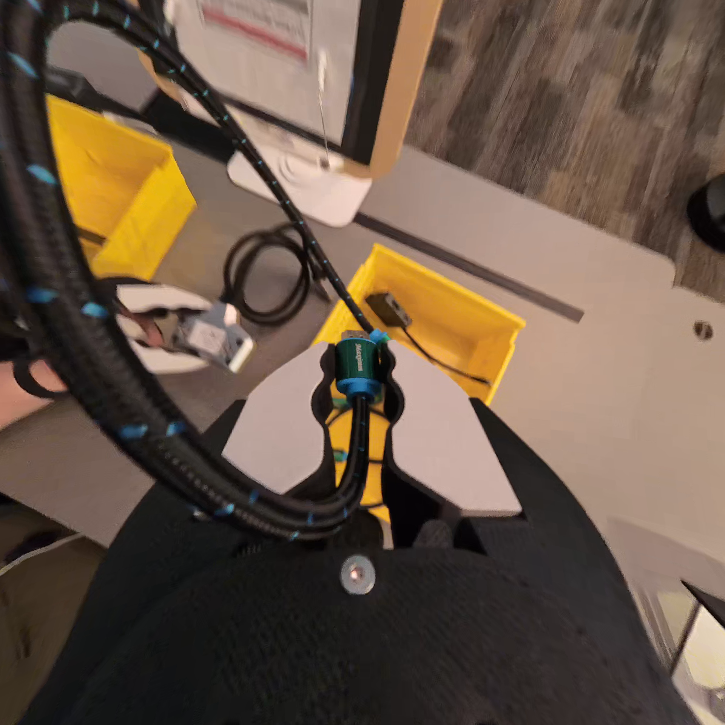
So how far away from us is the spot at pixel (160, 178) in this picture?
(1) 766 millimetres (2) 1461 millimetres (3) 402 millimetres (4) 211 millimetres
3
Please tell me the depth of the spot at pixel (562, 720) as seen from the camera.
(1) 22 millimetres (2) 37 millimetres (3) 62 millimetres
2
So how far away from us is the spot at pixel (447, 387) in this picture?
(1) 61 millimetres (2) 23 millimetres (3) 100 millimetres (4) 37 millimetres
3
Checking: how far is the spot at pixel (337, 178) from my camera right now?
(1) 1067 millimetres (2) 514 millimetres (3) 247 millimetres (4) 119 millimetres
2
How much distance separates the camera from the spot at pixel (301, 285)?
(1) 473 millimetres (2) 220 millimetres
1
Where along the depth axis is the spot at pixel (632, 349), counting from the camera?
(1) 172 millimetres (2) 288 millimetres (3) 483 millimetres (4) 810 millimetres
3
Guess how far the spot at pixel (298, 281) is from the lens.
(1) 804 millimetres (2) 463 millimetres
2
